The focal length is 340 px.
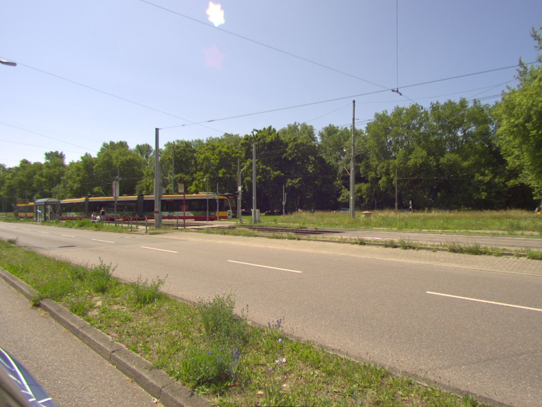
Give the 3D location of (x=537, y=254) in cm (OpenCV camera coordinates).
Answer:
(767, 142, 943)

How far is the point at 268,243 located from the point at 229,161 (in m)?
50.6

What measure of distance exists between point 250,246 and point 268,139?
1910 inches

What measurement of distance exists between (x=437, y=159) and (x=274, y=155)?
113ft

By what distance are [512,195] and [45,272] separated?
7836 cm

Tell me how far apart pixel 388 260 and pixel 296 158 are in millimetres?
49125

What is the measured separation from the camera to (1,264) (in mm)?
9353

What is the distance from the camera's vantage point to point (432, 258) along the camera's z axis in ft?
33.3

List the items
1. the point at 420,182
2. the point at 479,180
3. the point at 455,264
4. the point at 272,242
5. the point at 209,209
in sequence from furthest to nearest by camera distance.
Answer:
the point at 420,182 > the point at 479,180 > the point at 209,209 > the point at 272,242 > the point at 455,264

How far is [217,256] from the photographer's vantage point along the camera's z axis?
1174 centimetres

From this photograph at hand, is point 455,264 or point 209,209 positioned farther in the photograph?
point 209,209

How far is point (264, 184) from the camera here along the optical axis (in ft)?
195

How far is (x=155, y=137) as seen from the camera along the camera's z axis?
2504 centimetres

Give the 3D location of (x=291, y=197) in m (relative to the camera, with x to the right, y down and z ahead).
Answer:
(3.61, -1.11, 60.05)

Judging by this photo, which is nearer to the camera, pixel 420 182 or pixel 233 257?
pixel 233 257

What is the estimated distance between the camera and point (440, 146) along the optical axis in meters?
70.6

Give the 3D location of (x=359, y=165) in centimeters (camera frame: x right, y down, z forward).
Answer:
(2010, -829, 7574)

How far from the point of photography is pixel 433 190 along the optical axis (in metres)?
73.6

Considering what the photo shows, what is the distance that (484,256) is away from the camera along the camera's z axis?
1015 centimetres

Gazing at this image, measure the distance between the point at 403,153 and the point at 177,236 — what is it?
190 ft

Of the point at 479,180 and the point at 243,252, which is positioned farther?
the point at 479,180

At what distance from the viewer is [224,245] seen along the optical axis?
15472mm

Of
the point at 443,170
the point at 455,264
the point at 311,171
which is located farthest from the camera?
the point at 443,170
